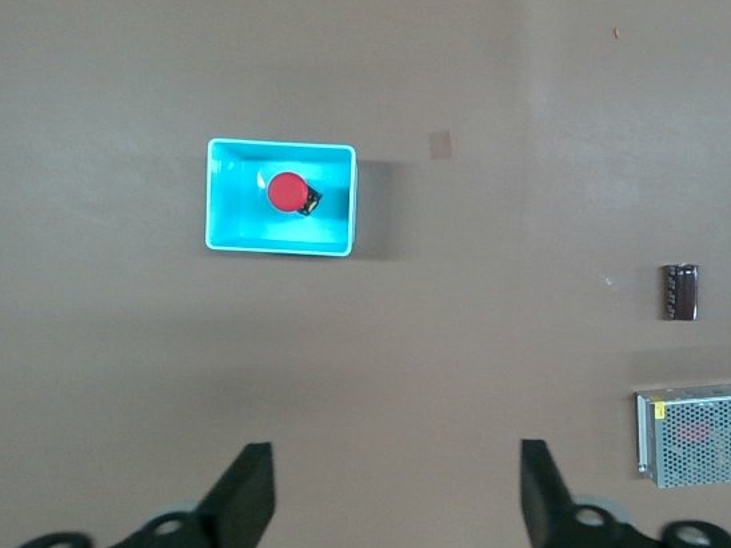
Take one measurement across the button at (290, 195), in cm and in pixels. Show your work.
True size ≈ 3.8 cm
Opposite edges: (277, 209), (305, 181)
Size in pixels = √((305 - 277)² + (209 - 181)²) = 40 px
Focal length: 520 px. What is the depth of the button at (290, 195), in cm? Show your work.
Distance = focal length × true size / size in pixels = 520 × 3.8 / 40 = 49.4 cm
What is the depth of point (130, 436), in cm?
59.5
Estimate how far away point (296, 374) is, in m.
0.592
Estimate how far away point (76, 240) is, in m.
0.577
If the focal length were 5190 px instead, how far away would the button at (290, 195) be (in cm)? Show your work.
Distance = focal length × true size / size in pixels = 5190 × 3.8 / 40 = 493.1 cm
